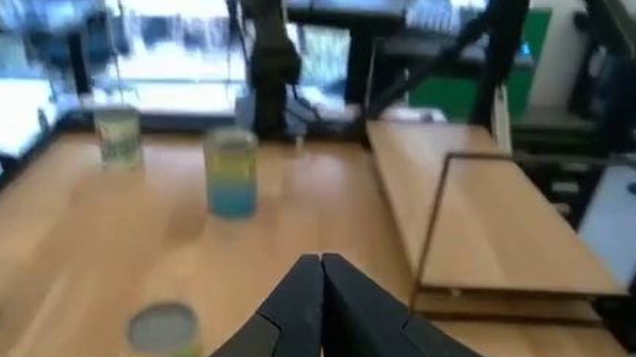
**Question:** Gripper needs to go left or right to reach the can at (163, 333)?
**Answer:** left

**Question:** Determine if the end effector, advanced 31 cm along its pointing direction, would still be short of the can at (163, 333).
**Answer:** no

